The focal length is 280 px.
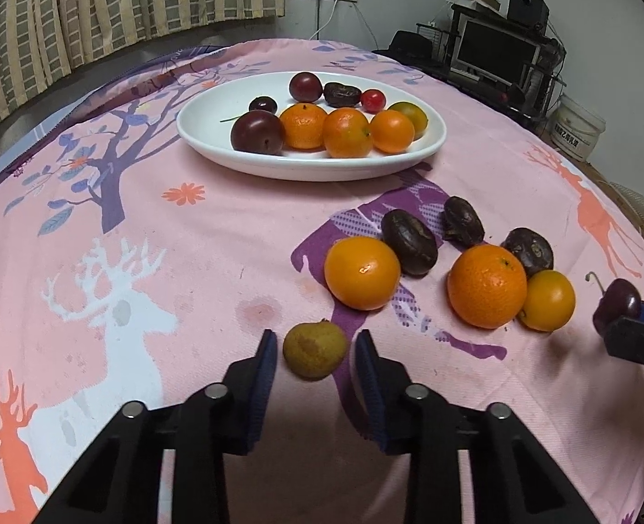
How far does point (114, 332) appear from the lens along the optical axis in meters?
0.119

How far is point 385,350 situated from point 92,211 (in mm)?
243

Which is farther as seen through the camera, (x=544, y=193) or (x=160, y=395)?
(x=544, y=193)

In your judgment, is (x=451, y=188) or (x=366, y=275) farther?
(x=451, y=188)

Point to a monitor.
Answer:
[498, 52]

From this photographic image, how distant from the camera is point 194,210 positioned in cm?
17.5

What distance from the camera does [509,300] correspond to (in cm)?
11.5

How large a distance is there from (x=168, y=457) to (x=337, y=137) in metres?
0.210

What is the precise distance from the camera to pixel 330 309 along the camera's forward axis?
138 millimetres

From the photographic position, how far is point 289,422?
104 millimetres

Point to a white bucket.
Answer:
(577, 128)

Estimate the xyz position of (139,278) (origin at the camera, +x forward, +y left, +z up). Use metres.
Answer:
(0.141, 0.107, -0.009)

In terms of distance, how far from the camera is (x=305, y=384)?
0.116 meters

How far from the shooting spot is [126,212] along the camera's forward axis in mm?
174

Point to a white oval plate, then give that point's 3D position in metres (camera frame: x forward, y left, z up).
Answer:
(200, 123), at (0.233, 0.117, 0.135)

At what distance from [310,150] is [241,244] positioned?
0.109m

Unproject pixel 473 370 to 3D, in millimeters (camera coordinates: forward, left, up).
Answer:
(120, -77, -54)

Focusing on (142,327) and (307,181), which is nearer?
(142,327)

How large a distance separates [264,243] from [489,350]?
0.461ft

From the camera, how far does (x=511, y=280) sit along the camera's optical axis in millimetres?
116

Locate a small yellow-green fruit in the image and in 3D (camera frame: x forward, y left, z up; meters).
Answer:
(315,350), at (0.107, 0.003, -0.035)
